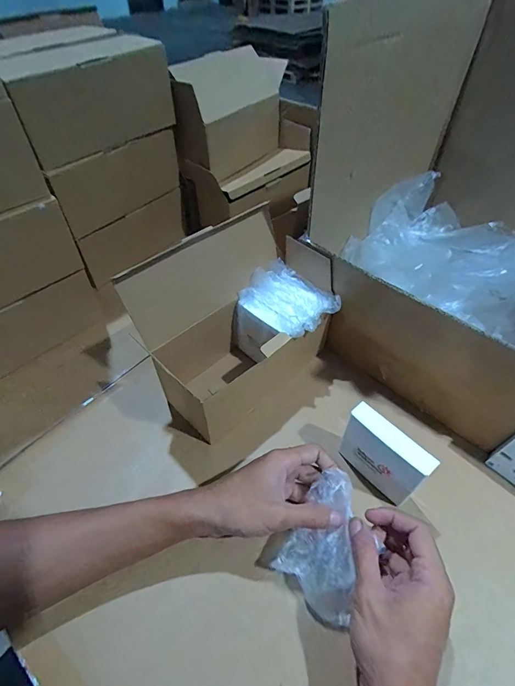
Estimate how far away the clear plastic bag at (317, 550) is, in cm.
32.5
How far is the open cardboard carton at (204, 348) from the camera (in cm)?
42.4
